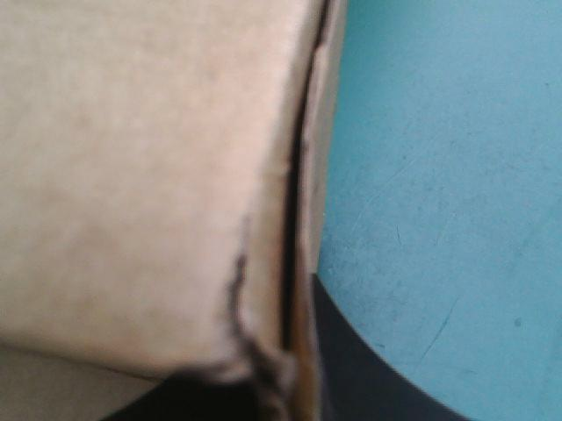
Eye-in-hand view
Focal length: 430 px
By how much does the camera's distance to the teal-green table cover at (439,159) exceed its distance to point (525,406) in centimeters? Number only. 7.2
By how much does the camera's distance to point (495,124) exceed its distance to point (488,324) in centimeters? Number only. 6.0
By how much does the camera's distance to point (346,74) exceed its distance to point (458,202) in centimeters? Number only. 5.8
i need the depth for point (496,39)
In centimeters, please. Number only. 33.2
If I drew a straight line from point (495,124) to point (525,406), how long would it be in centimeters? Number only. 17.4
Not the pixel distance, the real one: how far is the teal-green table cover at (439,159) from point (496,39) in centimeters? Number only. 11.9
Estimate the true distance between point (346,74) and point (458,202). In centimeters, please. Number only. 12.7
what is distance of point (341,133) to the camera
In centimeters, please. Number only. 30.6
